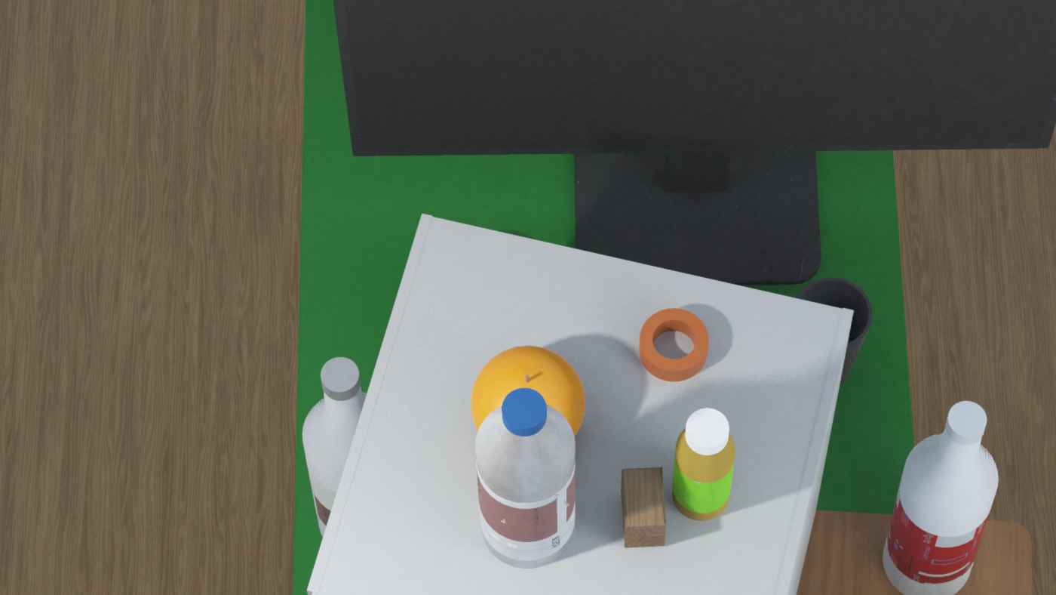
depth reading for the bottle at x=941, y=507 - 2.50 m
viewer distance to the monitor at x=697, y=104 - 2.68 m
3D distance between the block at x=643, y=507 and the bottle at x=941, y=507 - 0.37 m
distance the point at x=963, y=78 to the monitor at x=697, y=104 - 0.23 m
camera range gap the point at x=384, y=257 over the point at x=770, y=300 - 0.47 m
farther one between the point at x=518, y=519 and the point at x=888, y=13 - The point at x=888, y=13
